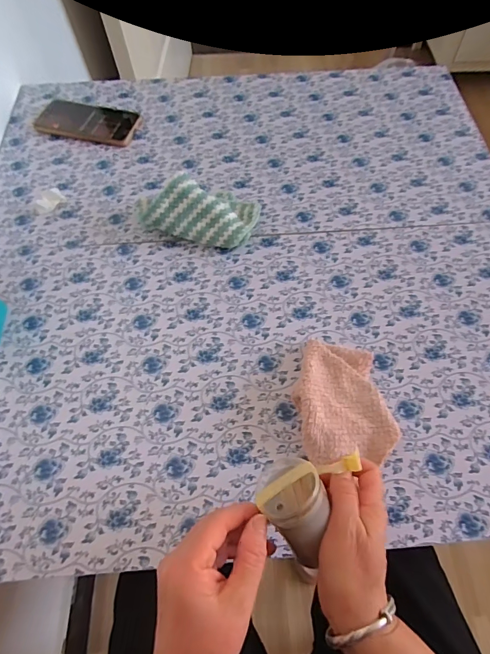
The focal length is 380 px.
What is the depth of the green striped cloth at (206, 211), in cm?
52.0
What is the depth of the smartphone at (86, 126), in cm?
63.5
